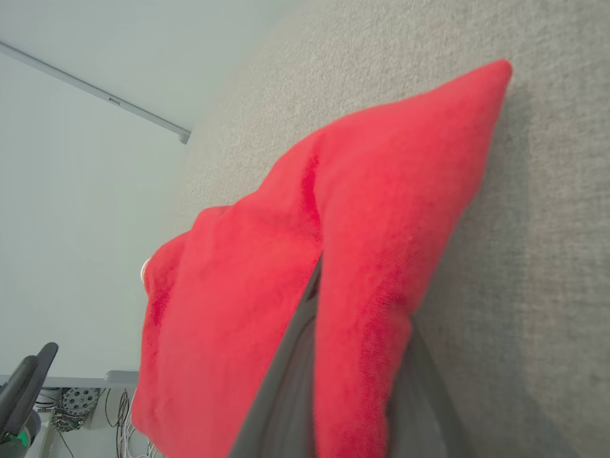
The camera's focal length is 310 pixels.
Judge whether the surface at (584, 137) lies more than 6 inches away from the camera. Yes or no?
no
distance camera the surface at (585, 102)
I'd estimate 2.9 inches.
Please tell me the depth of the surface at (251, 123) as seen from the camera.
10.3 inches from the camera.
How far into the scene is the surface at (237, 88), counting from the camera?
13.3 inches.
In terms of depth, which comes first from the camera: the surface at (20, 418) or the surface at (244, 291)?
The surface at (244, 291), by the look of it.
